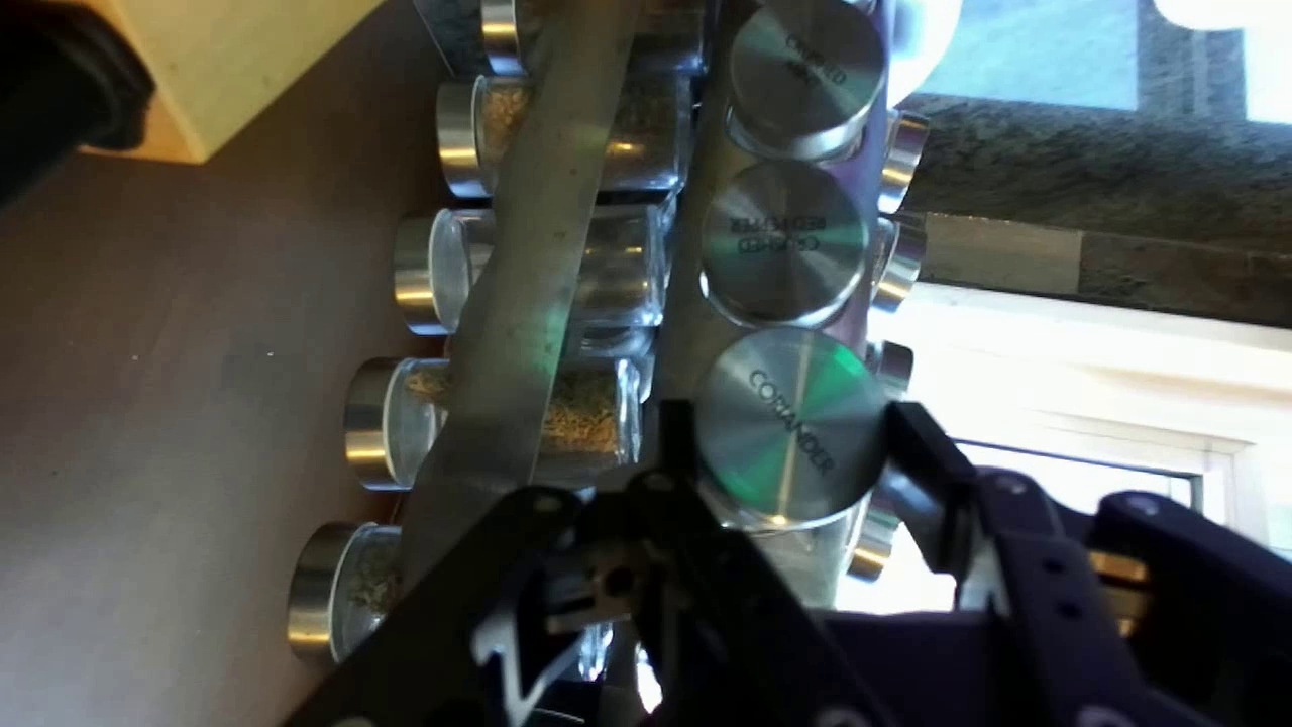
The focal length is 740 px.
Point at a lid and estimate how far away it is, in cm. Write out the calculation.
Position in the image: (810, 64)
Endpoints: (731, 79), (884, 79)
Apparent span = 884 - 731 = 153 px
Real span: about 3.7 cm
Depth = focal length * real span / apparent span = 740 * 3.7 / 153 = 17.9 cm
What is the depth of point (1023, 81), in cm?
37.4
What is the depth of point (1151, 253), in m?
0.464
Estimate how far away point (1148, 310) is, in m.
0.457
